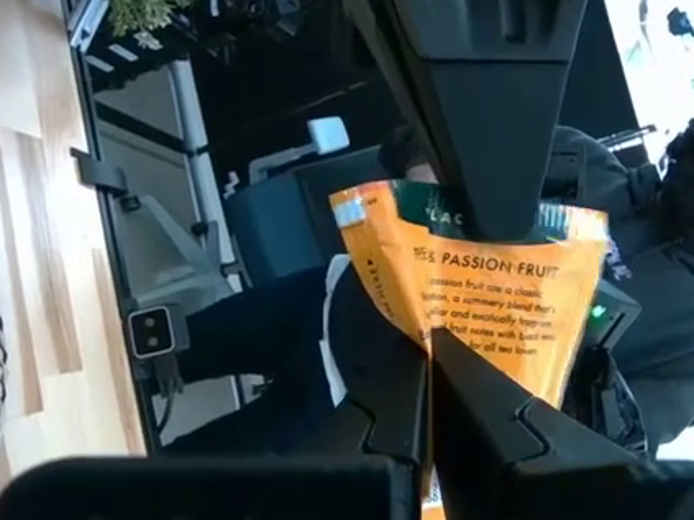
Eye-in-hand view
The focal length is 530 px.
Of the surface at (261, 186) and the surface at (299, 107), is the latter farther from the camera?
yes
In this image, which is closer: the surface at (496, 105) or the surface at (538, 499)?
The surface at (538, 499) is closer.
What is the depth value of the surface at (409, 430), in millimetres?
Its depth is about 65 mm.
